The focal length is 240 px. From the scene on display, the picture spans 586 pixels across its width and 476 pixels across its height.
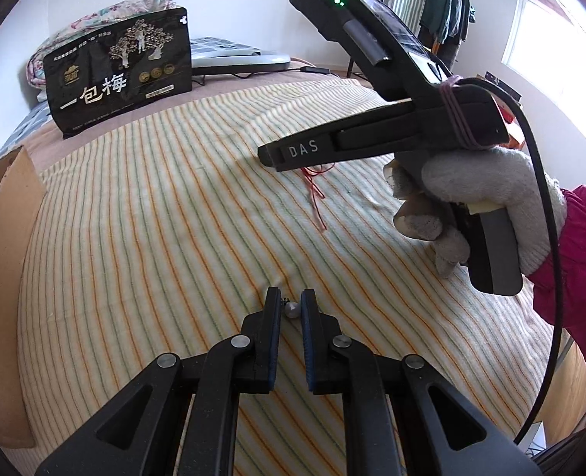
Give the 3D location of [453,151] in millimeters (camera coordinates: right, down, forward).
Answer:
(65, -35, 76)

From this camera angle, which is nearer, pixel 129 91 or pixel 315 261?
pixel 315 261

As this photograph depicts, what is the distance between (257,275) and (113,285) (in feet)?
0.296

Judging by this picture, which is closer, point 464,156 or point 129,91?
point 464,156

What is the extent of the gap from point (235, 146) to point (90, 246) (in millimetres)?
150

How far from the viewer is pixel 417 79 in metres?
0.070

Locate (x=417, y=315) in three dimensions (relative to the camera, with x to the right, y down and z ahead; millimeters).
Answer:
(78, 49, 129)

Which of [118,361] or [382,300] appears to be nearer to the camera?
[118,361]

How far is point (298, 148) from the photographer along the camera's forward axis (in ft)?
0.369

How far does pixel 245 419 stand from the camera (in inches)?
3.38

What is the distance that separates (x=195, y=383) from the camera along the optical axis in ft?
0.211

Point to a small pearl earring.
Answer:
[291,309]

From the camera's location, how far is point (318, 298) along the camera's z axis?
13.0 cm

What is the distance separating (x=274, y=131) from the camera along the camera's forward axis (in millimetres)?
224

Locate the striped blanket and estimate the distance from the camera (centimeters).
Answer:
(152, 243), 13.3 centimeters

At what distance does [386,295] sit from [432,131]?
0.098 m

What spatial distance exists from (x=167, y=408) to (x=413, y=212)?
14.0 centimetres

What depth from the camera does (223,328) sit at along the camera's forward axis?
11.1 centimetres

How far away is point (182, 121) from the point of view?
224 millimetres
